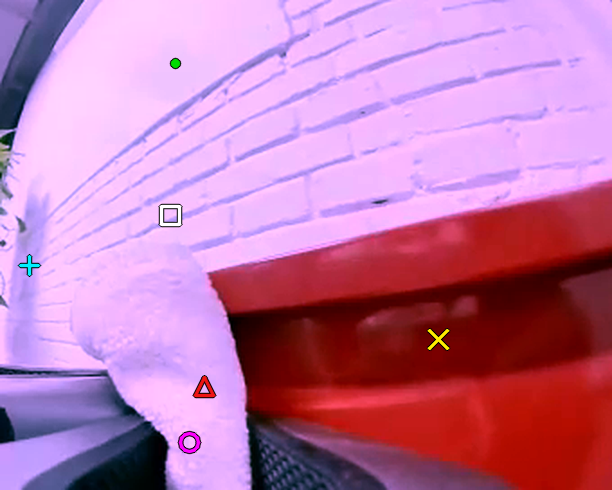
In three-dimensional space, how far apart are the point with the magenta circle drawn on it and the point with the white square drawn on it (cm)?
48.3
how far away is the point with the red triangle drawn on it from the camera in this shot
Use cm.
5.6
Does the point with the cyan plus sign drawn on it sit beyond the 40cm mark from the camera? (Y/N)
Y
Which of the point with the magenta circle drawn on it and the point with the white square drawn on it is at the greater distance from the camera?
point with the white square drawn on it
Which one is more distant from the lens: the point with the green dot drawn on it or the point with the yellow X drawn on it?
point with the green dot drawn on it
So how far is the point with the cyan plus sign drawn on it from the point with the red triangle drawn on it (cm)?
142.1
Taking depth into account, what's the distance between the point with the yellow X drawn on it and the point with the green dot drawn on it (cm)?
74.0
